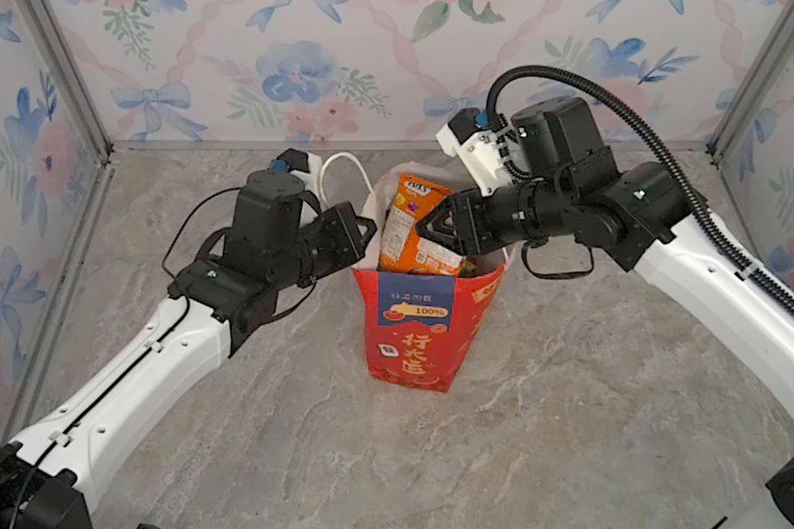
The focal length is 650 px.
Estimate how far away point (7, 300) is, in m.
0.963
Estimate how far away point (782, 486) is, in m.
0.487
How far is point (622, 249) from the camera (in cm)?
53.4
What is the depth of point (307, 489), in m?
0.841
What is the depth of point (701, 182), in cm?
118.3
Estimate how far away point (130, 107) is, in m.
1.199
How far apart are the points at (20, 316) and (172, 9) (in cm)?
53.7
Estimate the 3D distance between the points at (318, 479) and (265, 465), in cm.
7.4
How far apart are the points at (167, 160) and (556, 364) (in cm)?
77.4
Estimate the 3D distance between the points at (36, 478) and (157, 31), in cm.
82.3
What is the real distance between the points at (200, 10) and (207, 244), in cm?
56.6
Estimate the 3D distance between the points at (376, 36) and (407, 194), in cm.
40.3
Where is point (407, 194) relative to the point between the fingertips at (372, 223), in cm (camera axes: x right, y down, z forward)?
4.3, -3.5, -0.7
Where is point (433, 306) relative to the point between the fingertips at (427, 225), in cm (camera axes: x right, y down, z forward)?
0.9, 9.6, 2.3
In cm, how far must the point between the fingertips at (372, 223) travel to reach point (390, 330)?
13.6
